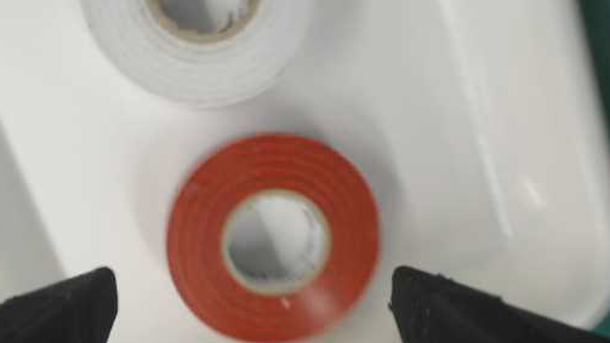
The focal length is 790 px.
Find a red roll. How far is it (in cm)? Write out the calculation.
Pixel: (279, 163)
Endpoints: (167, 238), (378, 238)
Span in pixels = 378 − 167 = 211 px
Actual span ≈ 7.3 cm
Depth = focal length × actual span ÷ span in pixels = 790 × 7.3 ÷ 211 = 27.3 cm
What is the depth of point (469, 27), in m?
0.27
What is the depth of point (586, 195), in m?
0.26
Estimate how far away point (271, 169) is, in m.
0.26
